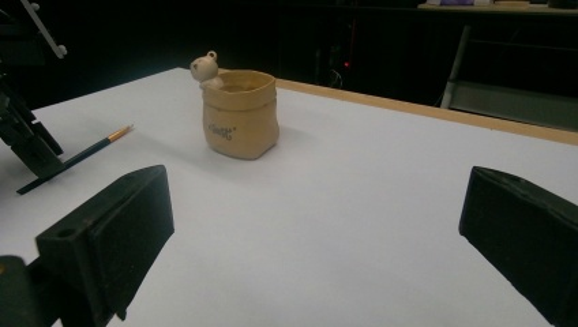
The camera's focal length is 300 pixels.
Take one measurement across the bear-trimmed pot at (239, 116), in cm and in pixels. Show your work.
Actual size: about 8.0 cm
Opposite edges: (202, 111), (275, 95)
Size in the image = sqrt((275 - 202)^2 + (111 - 95)^2) = 75 px
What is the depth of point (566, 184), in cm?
27.0
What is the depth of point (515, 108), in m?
1.410
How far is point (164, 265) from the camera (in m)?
0.206
